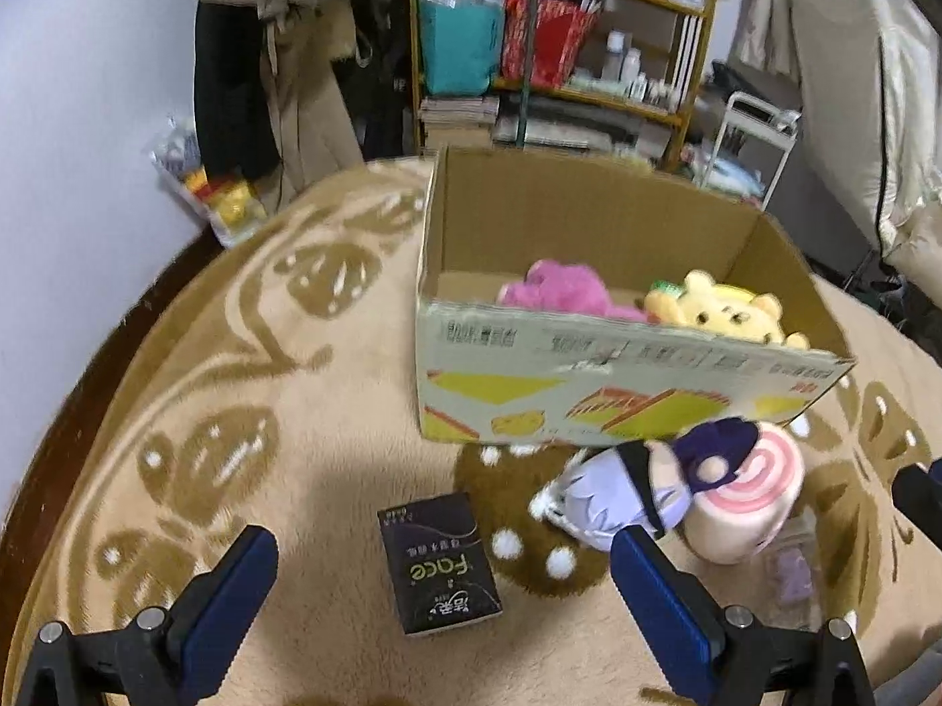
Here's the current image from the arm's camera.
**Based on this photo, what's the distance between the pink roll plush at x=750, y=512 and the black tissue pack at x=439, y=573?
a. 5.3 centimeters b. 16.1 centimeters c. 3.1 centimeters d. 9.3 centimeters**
b

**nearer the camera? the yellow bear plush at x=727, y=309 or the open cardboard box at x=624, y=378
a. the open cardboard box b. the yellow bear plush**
a

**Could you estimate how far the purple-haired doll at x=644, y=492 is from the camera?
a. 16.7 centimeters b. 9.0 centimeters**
a

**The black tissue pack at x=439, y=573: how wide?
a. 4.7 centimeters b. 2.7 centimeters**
a

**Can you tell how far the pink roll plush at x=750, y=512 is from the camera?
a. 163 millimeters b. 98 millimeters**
a

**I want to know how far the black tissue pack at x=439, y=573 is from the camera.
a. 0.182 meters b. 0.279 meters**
a

